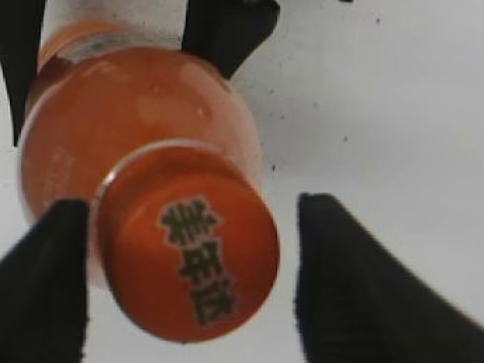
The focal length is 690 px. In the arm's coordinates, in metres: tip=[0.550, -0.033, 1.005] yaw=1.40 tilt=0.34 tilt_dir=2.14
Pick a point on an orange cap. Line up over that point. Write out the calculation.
Orange cap: pixel (187, 244)
Going straight down, the gripper lands at: (197, 252)
Gap right in the picture ≈ -0.004 m
Gap up in the picture ≈ 0.004 m
Picture right, in the arm's axes = (cos(yaw), sin(yaw)) = (cos(1.40), sin(1.40)) = (0.170, 0.985)
Picture up, in the arm's axes = (-sin(yaw), cos(yaw)) = (-0.985, 0.170)
Move = gap right × picture right + gap up × picture up = -0.004 × (0.170, 0.985) + 0.004 × (-0.985, 0.170) = (-0.005, -0.003) m
New position = tip + move = (0.550, -0.033) + (-0.005, -0.003) = (0.545, -0.036) m
Distance to move = √((-0.005)² + (-0.003)²) = 0.006 m
Lined up before moving (within 0.02 m)? 0.006 < 0.02, so yes
